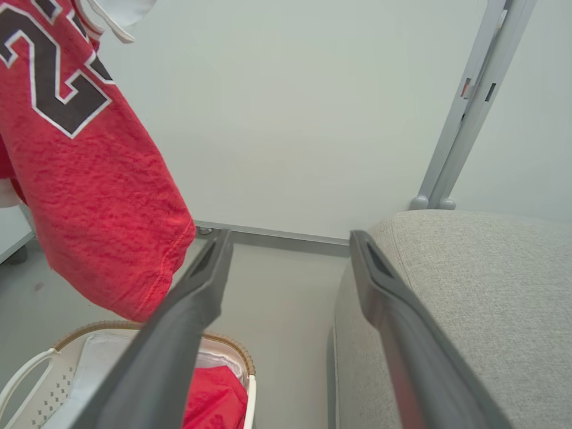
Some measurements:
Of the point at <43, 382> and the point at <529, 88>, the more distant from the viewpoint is the point at <529, 88>.
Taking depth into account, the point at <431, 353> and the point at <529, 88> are 73.9 centimetres apart.
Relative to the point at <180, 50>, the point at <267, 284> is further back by 15.7 centimetres.
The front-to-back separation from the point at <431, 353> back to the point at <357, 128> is 58.6 centimetres.
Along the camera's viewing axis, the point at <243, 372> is 42.0 centimetres out.
